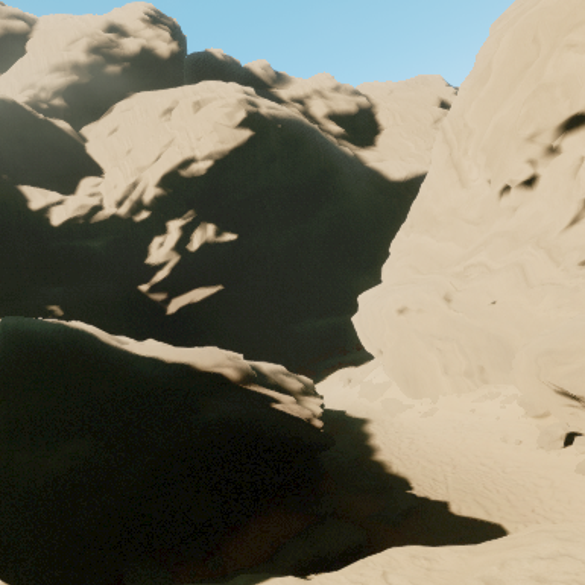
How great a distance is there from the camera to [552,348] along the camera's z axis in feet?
73.7

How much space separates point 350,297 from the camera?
6286cm

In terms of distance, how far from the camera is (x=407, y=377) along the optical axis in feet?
102

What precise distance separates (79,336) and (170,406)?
573 cm

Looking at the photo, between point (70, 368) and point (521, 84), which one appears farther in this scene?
point (521, 84)

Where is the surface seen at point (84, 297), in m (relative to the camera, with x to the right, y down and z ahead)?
(-21.01, 0.32, 46.82)

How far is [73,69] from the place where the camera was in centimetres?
6423

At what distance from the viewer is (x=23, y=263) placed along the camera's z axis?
49.0 m

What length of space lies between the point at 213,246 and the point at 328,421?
104ft

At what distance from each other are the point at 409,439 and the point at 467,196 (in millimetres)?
16024

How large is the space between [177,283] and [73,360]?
115 ft

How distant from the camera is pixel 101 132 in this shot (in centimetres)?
6066

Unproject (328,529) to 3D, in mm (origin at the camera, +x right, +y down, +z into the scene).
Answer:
(1059, 7890, 17954)

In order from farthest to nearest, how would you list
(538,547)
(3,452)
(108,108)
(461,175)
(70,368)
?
(108,108) > (461,175) > (70,368) > (3,452) > (538,547)

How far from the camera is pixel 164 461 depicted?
58.0ft

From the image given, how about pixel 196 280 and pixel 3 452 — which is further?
pixel 196 280

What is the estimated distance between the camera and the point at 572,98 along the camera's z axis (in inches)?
968

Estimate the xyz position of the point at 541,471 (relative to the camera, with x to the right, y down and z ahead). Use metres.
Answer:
(9.19, 6.55, 20.75)

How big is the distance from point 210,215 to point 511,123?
119 feet

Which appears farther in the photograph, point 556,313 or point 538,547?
point 556,313

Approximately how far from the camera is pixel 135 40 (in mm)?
72313

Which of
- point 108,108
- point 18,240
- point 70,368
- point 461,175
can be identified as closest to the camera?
point 70,368

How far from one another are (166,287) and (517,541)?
49.0m
